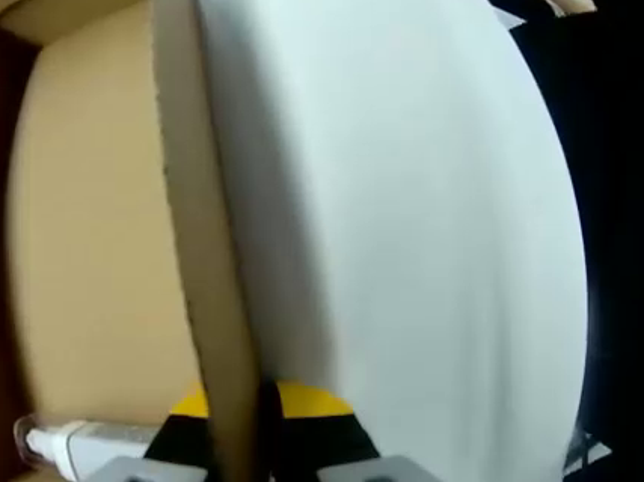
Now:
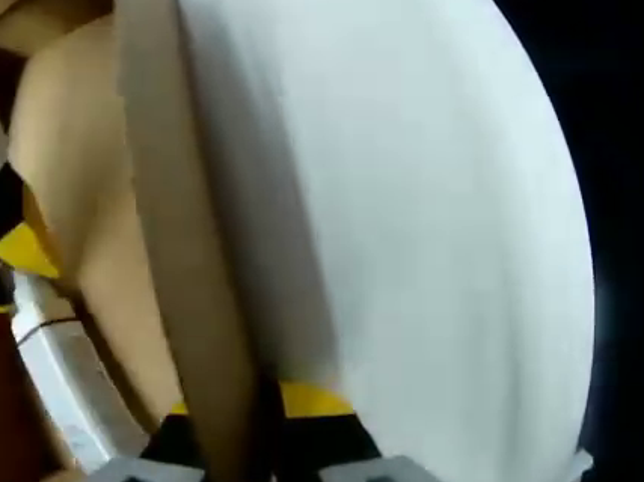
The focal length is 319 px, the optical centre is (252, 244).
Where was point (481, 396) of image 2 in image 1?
[472, 404]
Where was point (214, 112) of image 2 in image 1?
[228, 114]
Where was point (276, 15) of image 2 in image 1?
[293, 24]
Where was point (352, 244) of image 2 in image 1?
[355, 250]
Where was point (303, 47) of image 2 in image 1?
[318, 57]
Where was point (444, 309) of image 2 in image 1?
[439, 317]
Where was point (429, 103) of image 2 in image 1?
[435, 119]
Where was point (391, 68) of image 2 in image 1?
[401, 83]
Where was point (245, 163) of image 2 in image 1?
[256, 166]
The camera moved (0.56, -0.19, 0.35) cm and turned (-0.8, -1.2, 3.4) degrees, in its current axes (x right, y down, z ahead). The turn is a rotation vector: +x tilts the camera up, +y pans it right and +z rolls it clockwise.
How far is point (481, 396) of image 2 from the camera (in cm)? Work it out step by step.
Match in image 1: (472, 404)
Lens distortion: too large to triangulate
Depth: about 11.0 cm
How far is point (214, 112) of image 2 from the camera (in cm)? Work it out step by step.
Match in image 1: (228, 114)
Lens distortion: too large to triangulate
Depth: about 14.0 cm
